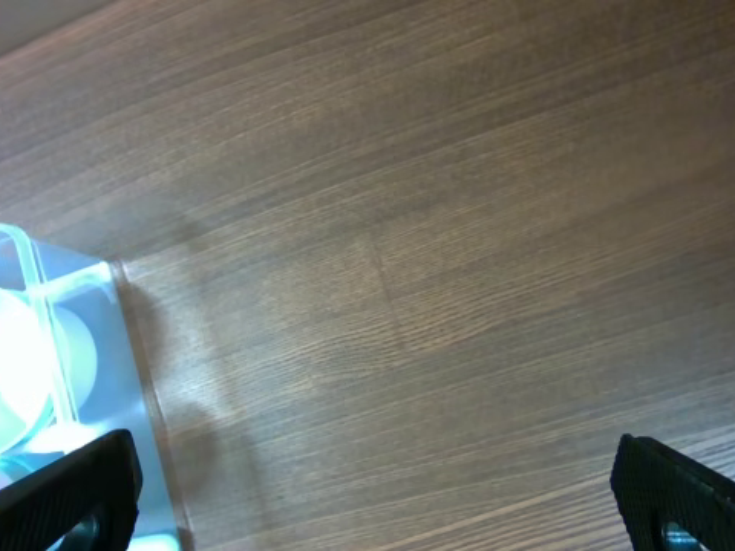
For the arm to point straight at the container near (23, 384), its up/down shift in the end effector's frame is 17.1 cm down.
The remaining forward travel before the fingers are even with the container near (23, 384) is 24.4 cm.
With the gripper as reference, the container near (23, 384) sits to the left.
